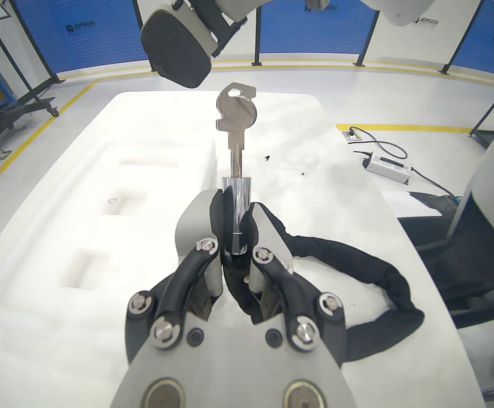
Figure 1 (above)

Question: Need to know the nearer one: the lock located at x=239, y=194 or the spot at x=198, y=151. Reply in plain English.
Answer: The lock located at x=239, y=194 is in front.

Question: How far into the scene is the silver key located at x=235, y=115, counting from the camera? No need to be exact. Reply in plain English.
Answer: That's 11cm.

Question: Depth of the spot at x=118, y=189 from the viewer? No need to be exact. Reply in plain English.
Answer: 26cm, roughly.

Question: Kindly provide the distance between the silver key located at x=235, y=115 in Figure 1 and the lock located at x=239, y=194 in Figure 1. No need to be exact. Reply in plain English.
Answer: roughly 5cm

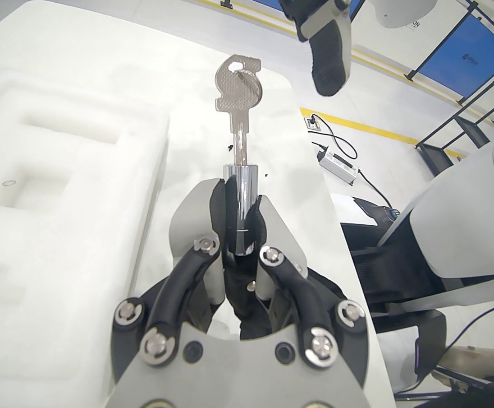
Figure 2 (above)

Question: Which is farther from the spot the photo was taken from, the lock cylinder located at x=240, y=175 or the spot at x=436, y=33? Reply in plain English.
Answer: the spot at x=436, y=33

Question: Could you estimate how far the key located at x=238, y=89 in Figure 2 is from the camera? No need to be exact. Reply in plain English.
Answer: I'd say 11cm.

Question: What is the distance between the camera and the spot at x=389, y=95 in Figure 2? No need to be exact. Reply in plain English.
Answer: It's about 254cm away.

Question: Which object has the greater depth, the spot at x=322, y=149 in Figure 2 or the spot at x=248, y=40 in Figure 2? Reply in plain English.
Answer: Farther: the spot at x=248, y=40 in Figure 2

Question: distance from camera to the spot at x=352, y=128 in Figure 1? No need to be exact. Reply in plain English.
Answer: It's about 154cm away.

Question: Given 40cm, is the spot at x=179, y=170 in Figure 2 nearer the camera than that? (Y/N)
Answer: Y

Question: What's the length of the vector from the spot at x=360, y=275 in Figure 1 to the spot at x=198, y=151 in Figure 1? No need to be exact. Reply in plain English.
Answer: Straight line: 29cm.

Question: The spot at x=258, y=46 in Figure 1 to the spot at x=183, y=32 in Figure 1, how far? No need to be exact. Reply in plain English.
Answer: They're about 311cm apart.

